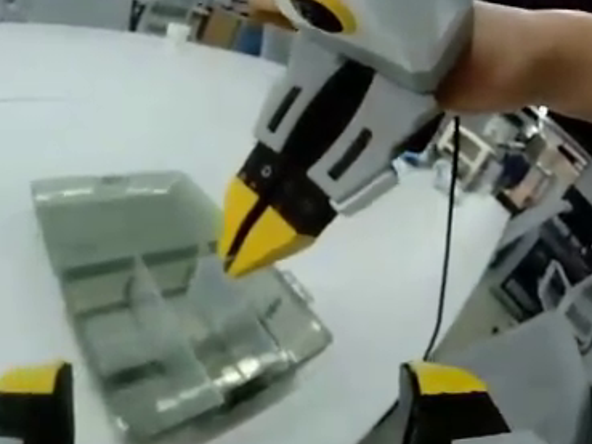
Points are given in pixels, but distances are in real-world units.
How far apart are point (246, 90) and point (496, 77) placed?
0.788 meters

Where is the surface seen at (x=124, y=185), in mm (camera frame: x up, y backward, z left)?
(37, -299, 165)

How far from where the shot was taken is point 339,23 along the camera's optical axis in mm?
105

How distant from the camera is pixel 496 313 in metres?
2.396

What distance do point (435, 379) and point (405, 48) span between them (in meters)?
0.111

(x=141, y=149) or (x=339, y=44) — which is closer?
(x=339, y=44)

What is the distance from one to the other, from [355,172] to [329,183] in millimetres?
13

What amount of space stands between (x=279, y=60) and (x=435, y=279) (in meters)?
1.291

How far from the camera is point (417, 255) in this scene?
0.544 m

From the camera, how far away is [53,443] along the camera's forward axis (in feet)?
0.179

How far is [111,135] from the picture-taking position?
0.394 m

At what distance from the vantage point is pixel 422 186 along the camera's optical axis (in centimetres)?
90.2

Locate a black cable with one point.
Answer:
[448, 242]

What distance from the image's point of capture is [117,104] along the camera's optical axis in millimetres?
467

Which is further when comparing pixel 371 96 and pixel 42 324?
pixel 42 324

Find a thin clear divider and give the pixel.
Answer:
(206, 279)

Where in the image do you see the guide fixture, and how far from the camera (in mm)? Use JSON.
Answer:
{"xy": [186, 348], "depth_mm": 176}

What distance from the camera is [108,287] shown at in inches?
8.26

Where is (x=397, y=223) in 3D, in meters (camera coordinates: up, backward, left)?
(-0.003, -0.601, -0.184)
